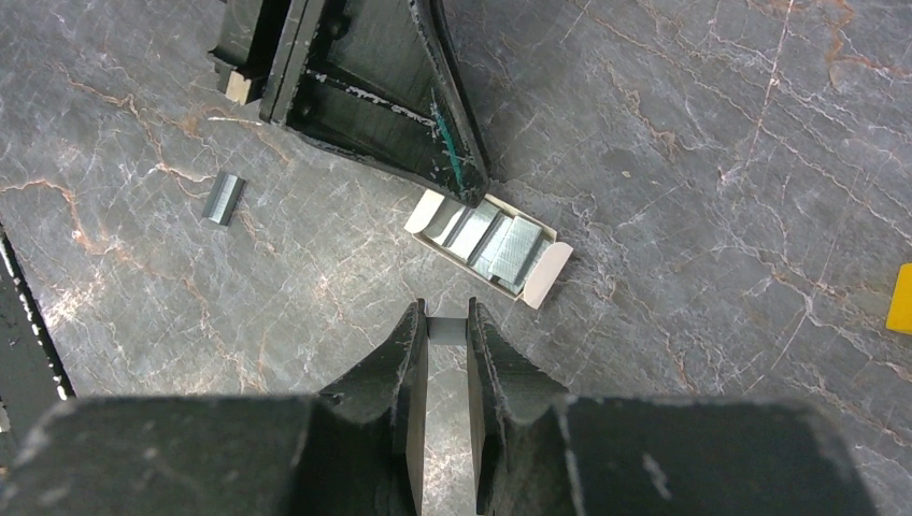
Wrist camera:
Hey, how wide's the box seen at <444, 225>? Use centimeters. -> 3.4 cm
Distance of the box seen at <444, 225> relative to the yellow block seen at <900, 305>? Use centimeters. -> 17.3 cm
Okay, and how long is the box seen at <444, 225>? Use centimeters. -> 6.5 cm
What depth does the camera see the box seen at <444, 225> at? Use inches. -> 7.9 in
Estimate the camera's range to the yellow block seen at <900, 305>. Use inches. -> 6.6 in
